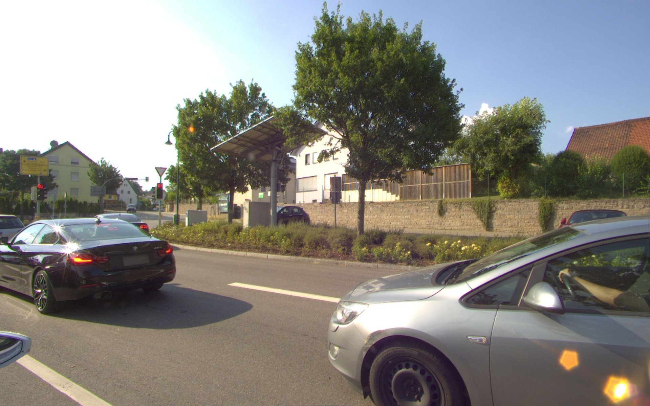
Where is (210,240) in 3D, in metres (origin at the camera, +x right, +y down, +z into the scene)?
(-4.60, 1.21, 13.33)

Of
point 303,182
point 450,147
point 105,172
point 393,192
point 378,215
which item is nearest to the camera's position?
point 450,147

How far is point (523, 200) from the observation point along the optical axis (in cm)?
1973

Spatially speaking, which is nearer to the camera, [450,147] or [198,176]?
[450,147]

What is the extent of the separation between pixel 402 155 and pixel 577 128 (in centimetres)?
3774

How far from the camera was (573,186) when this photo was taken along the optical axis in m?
18.9

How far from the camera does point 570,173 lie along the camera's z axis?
62.1ft

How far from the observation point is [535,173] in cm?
2503

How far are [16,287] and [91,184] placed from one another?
6670 centimetres

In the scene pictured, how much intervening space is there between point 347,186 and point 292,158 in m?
15.1

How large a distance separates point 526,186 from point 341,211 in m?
15.1

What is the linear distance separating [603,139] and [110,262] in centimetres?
4348

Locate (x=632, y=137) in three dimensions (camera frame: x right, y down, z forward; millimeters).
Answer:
(29424, -6611, 31805)

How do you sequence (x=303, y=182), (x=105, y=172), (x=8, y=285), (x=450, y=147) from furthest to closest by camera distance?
(x=105, y=172)
(x=303, y=182)
(x=450, y=147)
(x=8, y=285)

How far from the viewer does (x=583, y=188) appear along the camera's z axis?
18.5 meters

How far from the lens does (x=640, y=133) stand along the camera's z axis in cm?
3183

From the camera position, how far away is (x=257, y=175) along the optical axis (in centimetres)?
2230

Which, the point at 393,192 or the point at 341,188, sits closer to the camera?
the point at 341,188

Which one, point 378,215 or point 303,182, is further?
point 303,182

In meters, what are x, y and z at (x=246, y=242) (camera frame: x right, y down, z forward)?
(-2.87, 1.16, 12.19)

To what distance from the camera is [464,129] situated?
375 inches

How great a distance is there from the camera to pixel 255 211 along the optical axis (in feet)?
51.6

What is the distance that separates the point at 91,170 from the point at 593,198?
72607 millimetres
